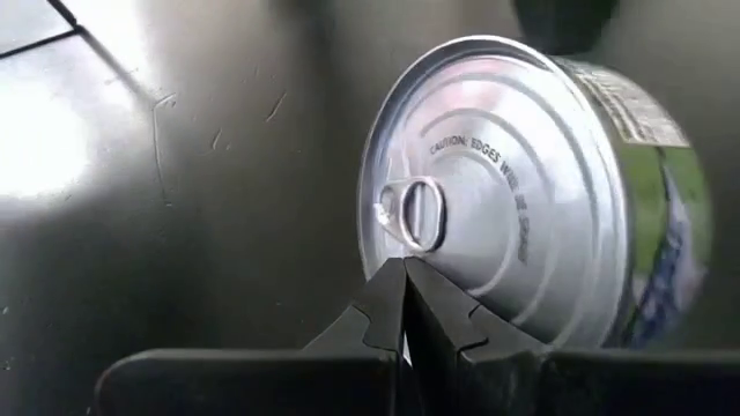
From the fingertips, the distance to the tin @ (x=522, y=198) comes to 4.0cm.
